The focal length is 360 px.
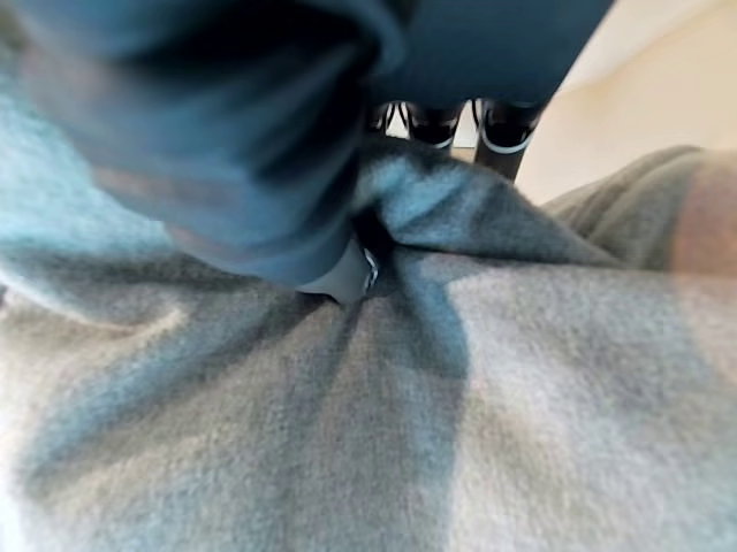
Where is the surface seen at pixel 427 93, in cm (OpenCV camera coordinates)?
(1.6, -4.2, 7.7)

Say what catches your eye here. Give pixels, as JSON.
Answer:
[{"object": "cloth", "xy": [461, 437]}]

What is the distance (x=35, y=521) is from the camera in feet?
0.27

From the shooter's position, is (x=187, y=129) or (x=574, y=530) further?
(x=574, y=530)

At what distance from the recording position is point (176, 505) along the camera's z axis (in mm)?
86

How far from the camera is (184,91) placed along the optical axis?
0.04 m

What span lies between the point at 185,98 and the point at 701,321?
10.8 cm

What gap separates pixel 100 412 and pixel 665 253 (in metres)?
0.15

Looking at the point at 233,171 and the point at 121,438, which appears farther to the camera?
the point at 121,438

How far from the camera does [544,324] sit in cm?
9.5

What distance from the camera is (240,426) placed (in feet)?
0.30

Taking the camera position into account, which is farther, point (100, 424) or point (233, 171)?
point (100, 424)

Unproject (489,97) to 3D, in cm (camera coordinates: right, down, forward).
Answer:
(3.0, -4.2, 7.8)

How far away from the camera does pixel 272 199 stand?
0.06m

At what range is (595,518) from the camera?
8.0cm

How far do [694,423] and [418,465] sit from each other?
6.1 centimetres

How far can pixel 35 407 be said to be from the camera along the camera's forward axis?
0.09 meters

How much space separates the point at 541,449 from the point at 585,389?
1.8 centimetres
